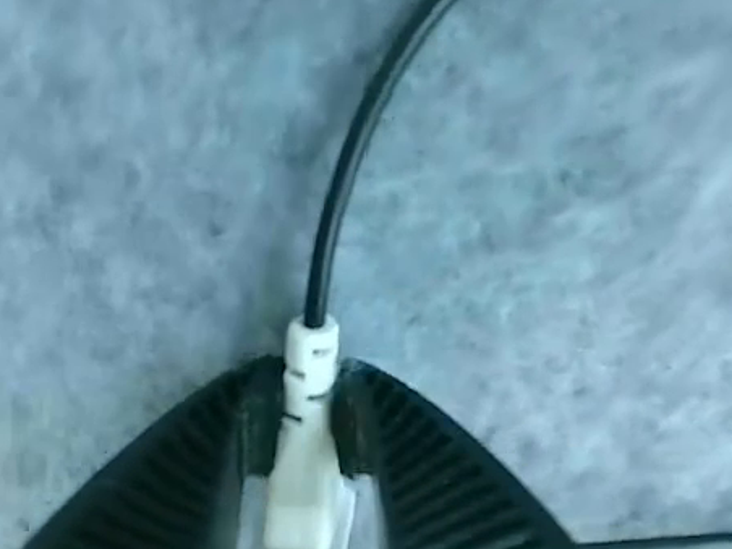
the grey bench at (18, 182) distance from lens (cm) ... 11
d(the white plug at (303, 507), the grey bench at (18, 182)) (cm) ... 7
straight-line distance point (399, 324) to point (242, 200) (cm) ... 3
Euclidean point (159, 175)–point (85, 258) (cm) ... 2
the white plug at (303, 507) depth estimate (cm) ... 12
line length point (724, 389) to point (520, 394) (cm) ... 3
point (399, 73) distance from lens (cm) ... 10
